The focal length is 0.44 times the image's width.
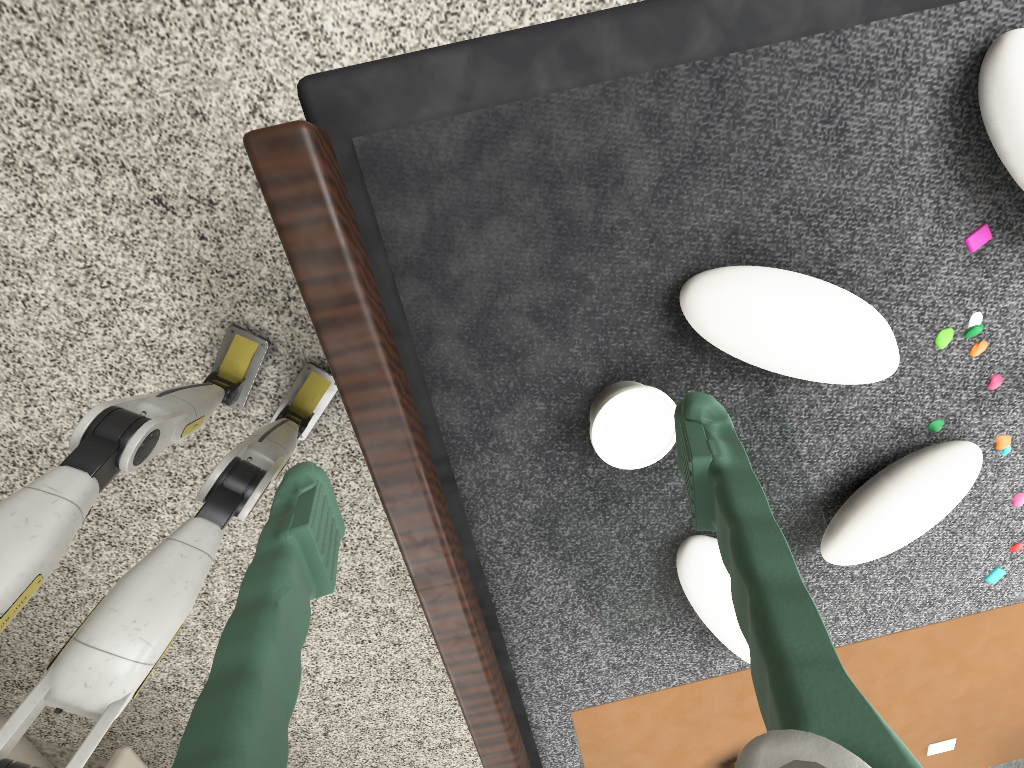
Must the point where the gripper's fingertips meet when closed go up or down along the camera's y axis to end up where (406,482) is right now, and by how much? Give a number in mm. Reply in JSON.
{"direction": "down", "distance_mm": 79}

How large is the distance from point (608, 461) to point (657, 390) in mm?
100

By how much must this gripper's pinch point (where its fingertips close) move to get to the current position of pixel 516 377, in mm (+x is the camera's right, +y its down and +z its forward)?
(8, -38, 373)

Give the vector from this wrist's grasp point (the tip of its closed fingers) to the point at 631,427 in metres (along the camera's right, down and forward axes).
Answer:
(0.139, 0.019, 0.360)

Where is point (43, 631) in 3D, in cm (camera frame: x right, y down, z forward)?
(-153.1, 80.9, 153.2)

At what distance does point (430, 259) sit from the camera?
0.489 metres

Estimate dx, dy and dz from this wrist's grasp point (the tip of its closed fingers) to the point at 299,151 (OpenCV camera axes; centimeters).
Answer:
(-17.4, -22.4, 21.7)

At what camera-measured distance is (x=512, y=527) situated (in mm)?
626

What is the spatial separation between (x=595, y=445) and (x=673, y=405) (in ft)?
0.322

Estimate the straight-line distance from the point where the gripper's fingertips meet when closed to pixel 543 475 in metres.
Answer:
0.437

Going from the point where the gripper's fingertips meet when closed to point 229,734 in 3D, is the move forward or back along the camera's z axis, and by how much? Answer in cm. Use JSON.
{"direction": "back", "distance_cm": 9.5}

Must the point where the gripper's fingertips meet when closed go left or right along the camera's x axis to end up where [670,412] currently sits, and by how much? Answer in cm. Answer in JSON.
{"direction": "right", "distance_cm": 18.3}

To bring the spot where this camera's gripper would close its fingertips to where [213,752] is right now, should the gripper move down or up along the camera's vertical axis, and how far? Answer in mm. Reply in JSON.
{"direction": "down", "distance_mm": 30}

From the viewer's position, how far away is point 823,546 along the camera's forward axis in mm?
620

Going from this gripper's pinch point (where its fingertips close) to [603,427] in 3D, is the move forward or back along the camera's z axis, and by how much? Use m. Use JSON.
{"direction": "forward", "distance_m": 0.357}

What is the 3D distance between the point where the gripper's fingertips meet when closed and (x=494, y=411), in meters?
0.387

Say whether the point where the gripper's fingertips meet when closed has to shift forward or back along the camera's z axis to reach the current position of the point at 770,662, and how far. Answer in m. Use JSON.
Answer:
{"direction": "back", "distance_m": 0.099}

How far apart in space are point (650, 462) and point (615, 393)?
100mm

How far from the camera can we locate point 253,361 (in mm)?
1251

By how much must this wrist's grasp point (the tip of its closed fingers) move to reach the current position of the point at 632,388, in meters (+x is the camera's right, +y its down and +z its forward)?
(0.136, -0.025, 0.342)
